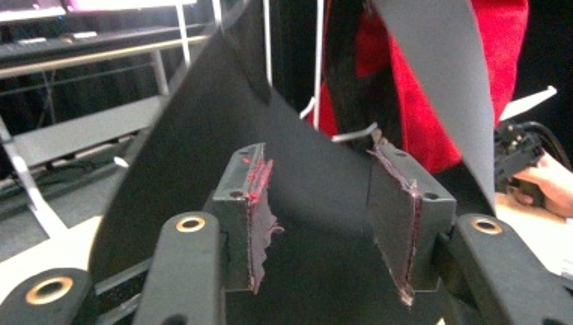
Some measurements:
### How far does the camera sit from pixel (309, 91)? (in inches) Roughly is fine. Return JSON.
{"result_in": 68}

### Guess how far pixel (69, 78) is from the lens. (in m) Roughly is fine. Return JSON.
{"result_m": 1.76}

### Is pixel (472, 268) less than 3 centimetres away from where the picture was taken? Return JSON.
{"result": false}

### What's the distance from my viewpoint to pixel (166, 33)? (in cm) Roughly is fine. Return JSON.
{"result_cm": 123}

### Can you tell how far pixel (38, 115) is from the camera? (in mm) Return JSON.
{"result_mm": 1742}

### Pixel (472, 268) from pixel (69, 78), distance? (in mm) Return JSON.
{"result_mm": 2138}

